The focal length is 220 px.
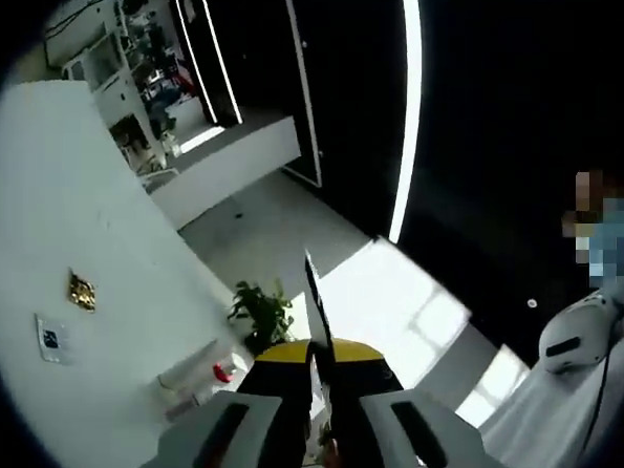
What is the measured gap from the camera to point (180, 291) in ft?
2.293

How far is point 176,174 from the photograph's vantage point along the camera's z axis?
162.7 cm

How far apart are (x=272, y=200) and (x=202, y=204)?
4.010 ft

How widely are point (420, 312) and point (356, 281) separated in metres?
0.911

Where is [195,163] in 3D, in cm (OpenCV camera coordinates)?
(-147.8, -89.7, 244.3)

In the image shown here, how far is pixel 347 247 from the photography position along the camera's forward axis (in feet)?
10.015

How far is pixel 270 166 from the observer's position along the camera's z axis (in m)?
3.202

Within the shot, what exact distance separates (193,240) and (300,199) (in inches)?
75.77

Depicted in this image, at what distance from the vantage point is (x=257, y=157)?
9.785ft

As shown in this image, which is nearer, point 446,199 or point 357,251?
point 446,199

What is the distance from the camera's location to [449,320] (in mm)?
2217

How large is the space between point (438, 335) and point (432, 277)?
2.630 feet

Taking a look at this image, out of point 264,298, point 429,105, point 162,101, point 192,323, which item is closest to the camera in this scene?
point 192,323

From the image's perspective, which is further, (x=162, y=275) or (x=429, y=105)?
(x=429, y=105)

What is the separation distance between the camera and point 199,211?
9.407 ft

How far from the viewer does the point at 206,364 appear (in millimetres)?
275

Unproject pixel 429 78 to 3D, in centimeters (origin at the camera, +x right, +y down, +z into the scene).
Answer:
(107.1, -144.9, 146.5)
